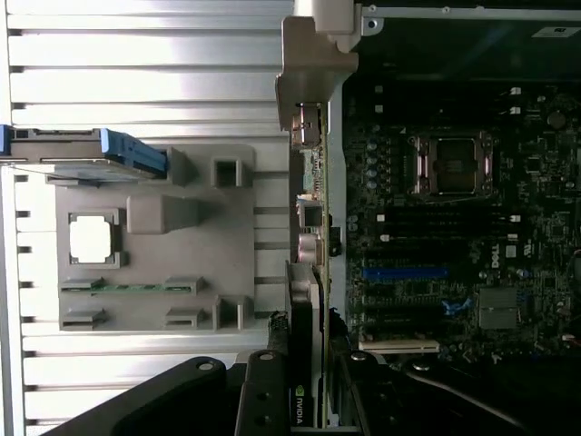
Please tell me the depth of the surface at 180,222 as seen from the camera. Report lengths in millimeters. 313mm
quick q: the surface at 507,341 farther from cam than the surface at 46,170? yes
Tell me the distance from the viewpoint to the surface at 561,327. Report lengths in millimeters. 402mm
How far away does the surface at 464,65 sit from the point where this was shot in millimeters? 345mm
